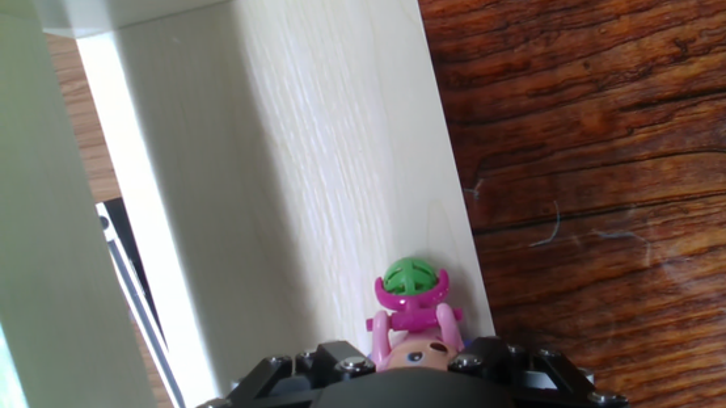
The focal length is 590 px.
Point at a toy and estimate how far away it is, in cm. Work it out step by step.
Position in the image: (412, 291)
Endpoints: (375, 315), (461, 313)
Span in pixels = √((461 − 375)² + (315 − 313)²) = 86 px
Actual span ≈ 3.9 cm
Depth = focal length × actual span / span in pixels = 590 × 3.9 / 86 = 26.8 cm
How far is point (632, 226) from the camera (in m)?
0.57
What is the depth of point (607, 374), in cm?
58.8
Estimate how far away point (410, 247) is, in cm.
30.4
